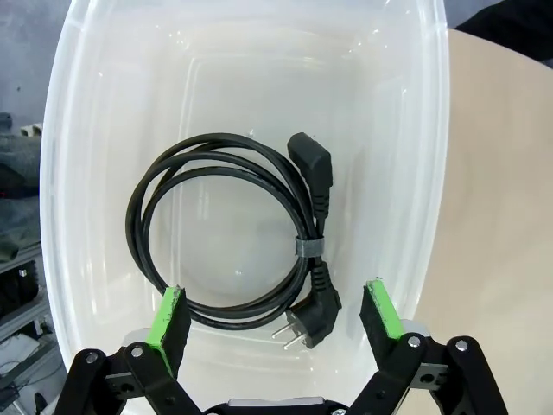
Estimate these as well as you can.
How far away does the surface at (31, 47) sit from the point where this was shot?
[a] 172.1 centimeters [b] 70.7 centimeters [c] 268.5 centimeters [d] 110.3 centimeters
d
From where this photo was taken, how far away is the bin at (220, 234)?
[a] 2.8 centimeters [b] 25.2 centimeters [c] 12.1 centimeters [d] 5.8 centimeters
b
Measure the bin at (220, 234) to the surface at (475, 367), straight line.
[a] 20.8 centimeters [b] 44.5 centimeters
a
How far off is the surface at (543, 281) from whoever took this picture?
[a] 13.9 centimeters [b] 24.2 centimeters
b
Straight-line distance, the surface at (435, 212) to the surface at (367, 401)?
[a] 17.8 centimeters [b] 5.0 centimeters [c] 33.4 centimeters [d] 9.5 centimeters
d
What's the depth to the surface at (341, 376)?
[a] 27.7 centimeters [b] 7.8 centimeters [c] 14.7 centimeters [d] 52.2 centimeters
a
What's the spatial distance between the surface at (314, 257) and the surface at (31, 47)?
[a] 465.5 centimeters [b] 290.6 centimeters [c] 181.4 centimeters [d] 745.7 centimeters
c
